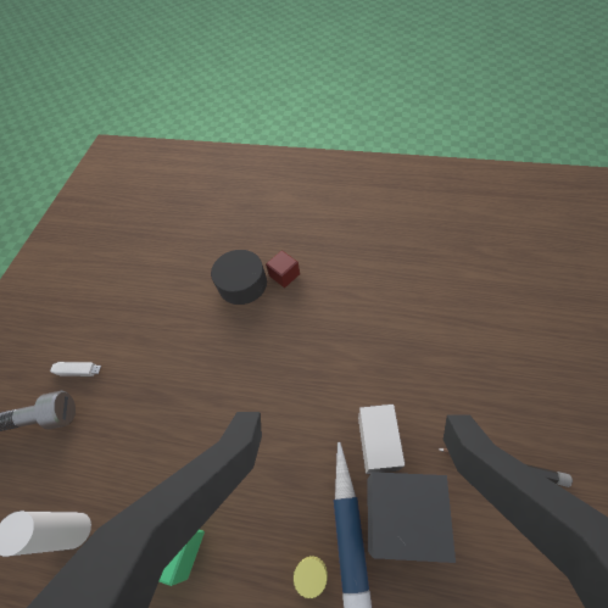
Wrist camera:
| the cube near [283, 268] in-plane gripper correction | left: 53 mm, up: 7 mm |
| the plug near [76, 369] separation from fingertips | 312 mm |
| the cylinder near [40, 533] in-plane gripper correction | left: 193 mm, down: 126 mm |
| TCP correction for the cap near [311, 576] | left: 19 mm, down: 163 mm |
